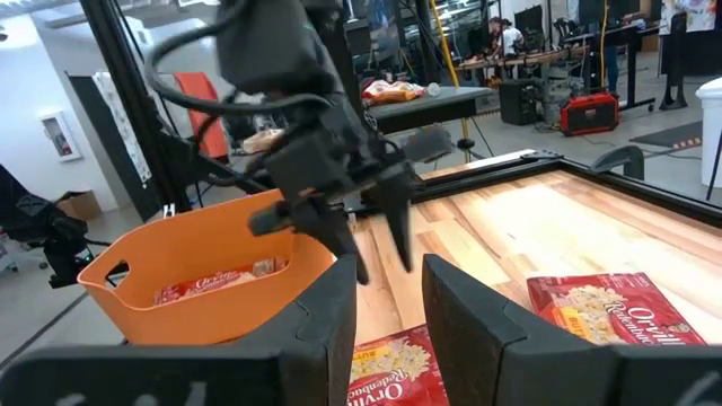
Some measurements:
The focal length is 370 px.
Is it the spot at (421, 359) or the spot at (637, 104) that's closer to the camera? the spot at (421, 359)
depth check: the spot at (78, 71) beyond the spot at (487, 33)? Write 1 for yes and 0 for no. 0
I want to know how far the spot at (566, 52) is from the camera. ~3.61 m
